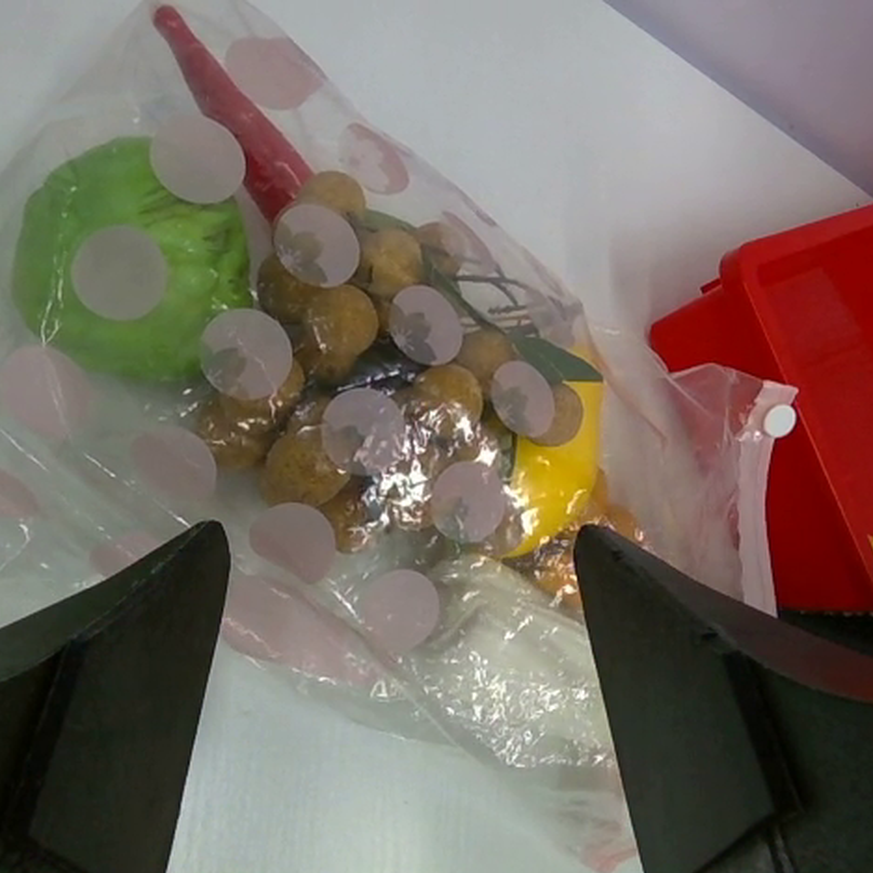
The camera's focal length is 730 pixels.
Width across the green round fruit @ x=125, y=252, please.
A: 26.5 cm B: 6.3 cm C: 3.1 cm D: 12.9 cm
B

